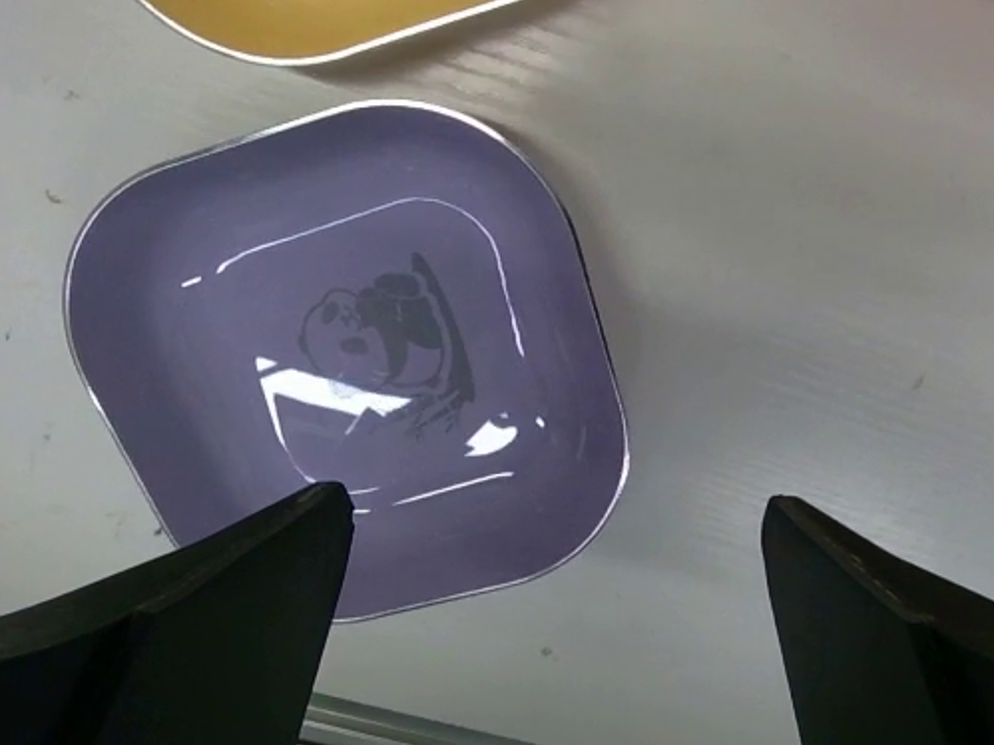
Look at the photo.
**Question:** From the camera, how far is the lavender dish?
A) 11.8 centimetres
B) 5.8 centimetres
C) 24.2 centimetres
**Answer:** C

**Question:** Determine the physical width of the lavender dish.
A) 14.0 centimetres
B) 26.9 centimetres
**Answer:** A

